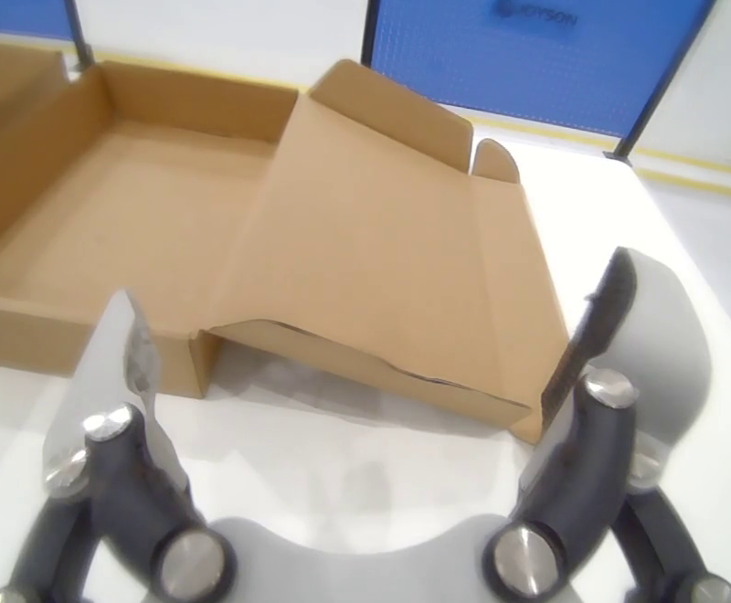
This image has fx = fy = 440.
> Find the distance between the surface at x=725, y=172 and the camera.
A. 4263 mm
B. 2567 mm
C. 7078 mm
B
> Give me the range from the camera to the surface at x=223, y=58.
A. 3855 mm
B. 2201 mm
B
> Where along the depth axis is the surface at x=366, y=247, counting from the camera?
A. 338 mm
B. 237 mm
A
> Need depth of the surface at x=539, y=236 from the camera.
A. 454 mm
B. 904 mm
A
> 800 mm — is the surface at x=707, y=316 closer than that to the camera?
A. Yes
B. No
A
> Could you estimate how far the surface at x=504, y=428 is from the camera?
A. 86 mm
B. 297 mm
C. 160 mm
B
